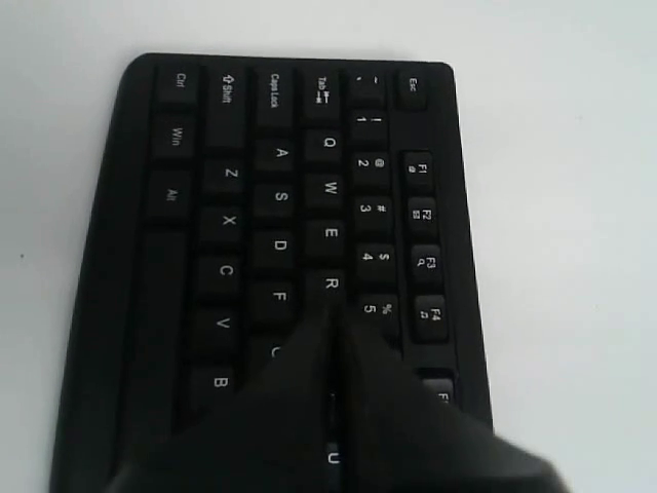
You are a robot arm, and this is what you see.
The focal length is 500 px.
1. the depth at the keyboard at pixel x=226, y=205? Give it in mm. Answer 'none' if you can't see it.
Approximately 186 mm.
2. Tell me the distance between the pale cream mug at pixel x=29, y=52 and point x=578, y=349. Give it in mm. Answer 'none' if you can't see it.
none
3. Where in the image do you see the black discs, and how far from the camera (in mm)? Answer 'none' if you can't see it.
none
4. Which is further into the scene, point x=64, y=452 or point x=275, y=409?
Point x=64, y=452.
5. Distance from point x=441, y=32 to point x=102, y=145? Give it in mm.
Approximately 161 mm.
